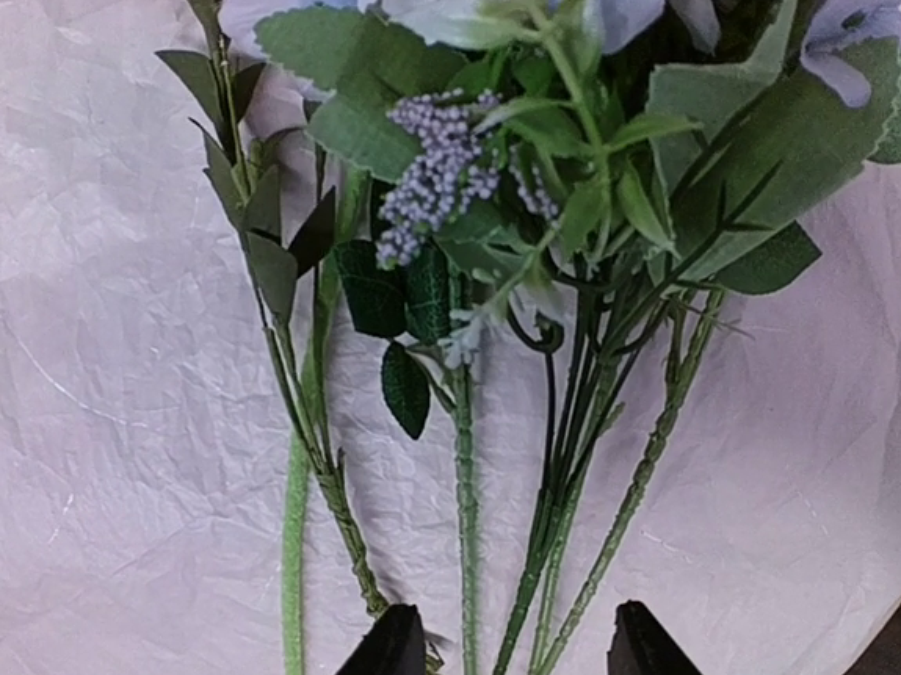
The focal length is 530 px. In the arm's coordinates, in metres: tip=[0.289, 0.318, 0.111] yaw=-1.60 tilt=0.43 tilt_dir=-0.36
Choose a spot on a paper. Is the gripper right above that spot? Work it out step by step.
Paper: pixel (834, 450)
Going straight down, the gripper lands at: (477, 494)
Offset right in the image ≈ 0.163 m
Offset up in the image ≈ 0.002 m
Image right, in the arm's axes = (cos(yaw), sin(yaw)) = (cos(-1.60), sin(-1.60)) = (-0.029, -1.000)
Image up, in the arm's axes = (-sin(yaw), cos(yaw)) = (1.000, -0.029)
Move = offset right · image right + offset up · image up = 0.163 · (-0.029, -1.000) + 0.002 · (1.000, -0.029) = (-0.003, -0.163) m
Target = tip + move = (0.289, 0.318) + (-0.003, -0.163) = (0.286, 0.155) m
Distance to move = √((-0.003)² + (-0.163)²) = 0.163 m
Lined up (within 0.02 m)? 0.163 ≥ 0.02, so no
